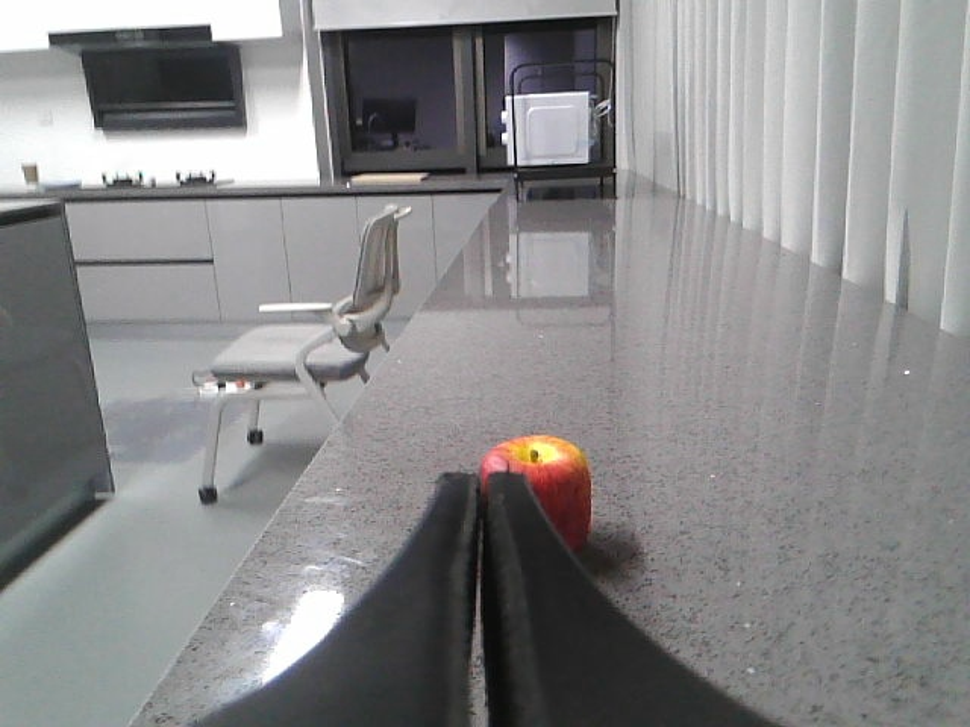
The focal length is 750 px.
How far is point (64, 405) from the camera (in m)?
2.164
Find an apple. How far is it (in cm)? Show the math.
Location: (553, 465)
Edge pixels: (493, 447), (590, 507)
Apparent size = sqrt((590 - 493)^2 + (507 - 447)^2) = 114 px
Physical size ≈ 6.6 cm
Distance from the camera = focal length * physical size / apparent size = 750 * 6.6 / 114 = 43.4 cm
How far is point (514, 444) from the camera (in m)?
0.454
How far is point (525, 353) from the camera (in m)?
0.862
